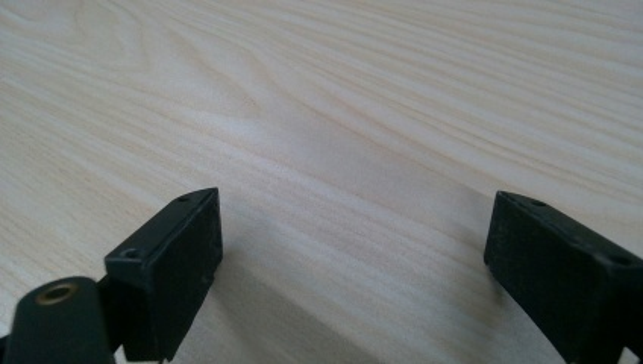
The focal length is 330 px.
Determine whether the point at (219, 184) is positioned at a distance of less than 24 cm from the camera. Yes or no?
yes
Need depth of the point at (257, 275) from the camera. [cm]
10.0 cm
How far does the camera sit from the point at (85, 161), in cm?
11.9 cm
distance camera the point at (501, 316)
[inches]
3.7 in
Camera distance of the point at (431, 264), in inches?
4.0 in
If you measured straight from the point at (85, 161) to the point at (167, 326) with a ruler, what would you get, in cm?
8.7 cm
